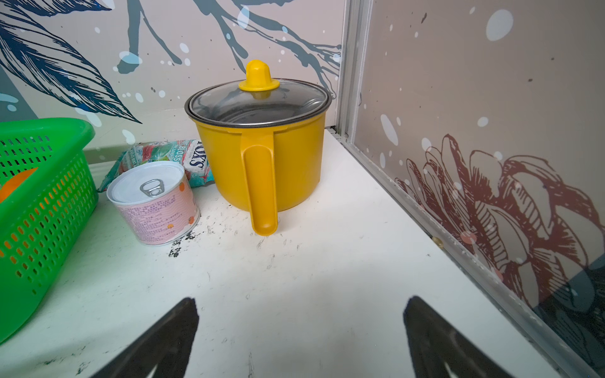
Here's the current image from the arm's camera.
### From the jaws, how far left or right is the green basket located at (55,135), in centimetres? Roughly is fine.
left by 31

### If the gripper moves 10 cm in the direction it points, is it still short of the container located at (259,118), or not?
Yes.

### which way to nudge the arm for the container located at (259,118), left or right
left

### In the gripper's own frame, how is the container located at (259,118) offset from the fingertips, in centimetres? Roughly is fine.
left by 4, then up by 5, then forward by 15

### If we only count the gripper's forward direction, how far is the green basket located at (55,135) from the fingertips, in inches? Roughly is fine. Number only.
8

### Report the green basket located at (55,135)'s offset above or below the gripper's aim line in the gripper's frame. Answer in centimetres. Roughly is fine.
up by 2

